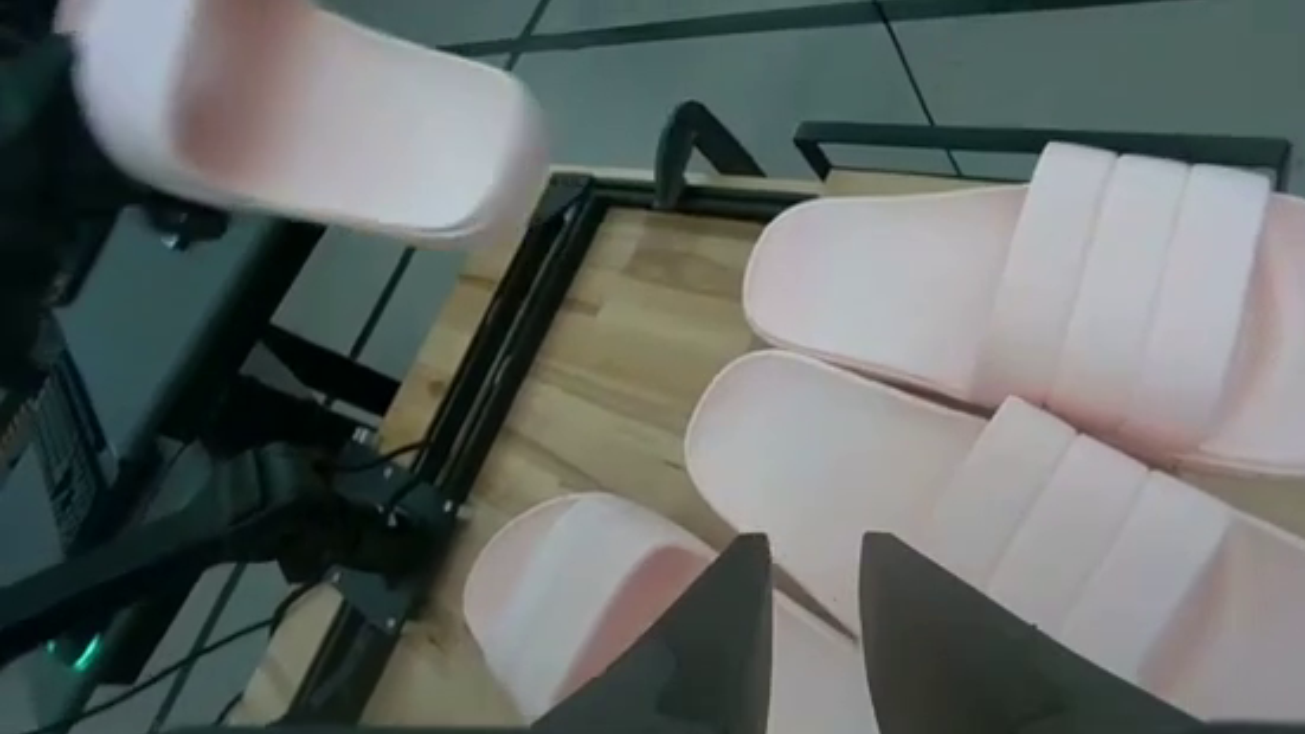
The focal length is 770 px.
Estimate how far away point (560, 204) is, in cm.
74.3
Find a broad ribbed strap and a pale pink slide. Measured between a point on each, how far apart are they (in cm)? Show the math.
Broad ribbed strap: pixel (602, 541), depth ≈ 31.4 cm
Pale pink slide: pixel (1161, 299), depth ≈ 23.2 cm
Gap in the image plane ≈ 20.4 cm
Depth gap = 31.4 - 23.2 = 8.2 cm
Distance = √(gap in the image plane² + depth gap²) = √(20.4² + 8.2²) = 22.0 cm
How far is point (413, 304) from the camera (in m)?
2.510
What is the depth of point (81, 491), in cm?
91.6
